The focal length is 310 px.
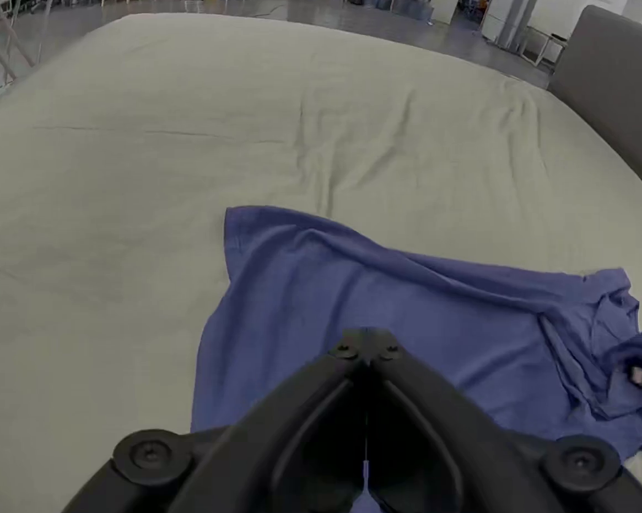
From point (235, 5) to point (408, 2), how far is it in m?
3.454

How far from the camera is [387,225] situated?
376mm

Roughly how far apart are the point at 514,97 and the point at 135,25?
4.635ft

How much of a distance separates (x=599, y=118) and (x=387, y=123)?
103.6cm

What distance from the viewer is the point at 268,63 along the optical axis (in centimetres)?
65.2

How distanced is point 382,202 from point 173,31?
93.4cm

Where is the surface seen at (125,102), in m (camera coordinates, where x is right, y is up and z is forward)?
(-0.382, 0.265, 0.474)

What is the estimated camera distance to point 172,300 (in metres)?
0.281

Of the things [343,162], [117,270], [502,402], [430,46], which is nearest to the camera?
[502,402]

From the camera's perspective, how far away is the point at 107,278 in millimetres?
279

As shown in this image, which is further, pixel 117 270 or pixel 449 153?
pixel 449 153

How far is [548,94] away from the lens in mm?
1014

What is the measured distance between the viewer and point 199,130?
0.446 meters

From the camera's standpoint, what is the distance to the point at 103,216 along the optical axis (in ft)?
1.055

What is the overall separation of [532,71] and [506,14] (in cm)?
156.5

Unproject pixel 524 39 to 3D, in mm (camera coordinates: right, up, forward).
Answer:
(4221, 4469, 4472)

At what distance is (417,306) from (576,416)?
0.221 m

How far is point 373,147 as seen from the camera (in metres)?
0.478

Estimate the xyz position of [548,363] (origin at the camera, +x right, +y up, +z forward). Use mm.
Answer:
(232, -126, 264)

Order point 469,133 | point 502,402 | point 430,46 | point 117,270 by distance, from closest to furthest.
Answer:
1. point 502,402
2. point 117,270
3. point 469,133
4. point 430,46

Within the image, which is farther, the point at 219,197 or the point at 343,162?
the point at 343,162

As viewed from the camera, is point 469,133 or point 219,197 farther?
point 469,133

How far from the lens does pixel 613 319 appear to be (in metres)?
0.298
